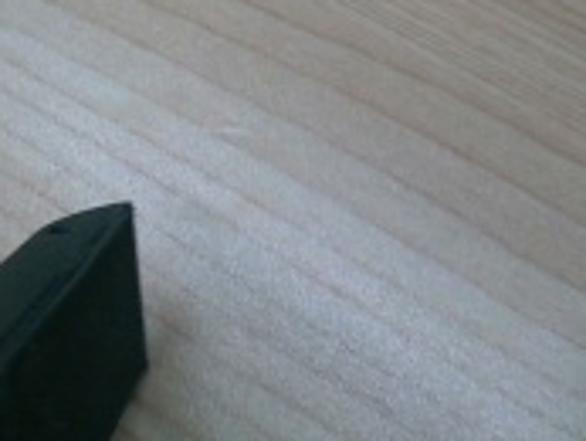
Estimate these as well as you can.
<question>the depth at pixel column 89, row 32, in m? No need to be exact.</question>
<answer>0.13 metres or so.</answer>
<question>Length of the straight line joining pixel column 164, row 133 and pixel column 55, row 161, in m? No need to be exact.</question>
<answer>Looks like 0.02 metres.</answer>
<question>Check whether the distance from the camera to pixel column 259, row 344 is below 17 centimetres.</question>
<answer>yes</answer>
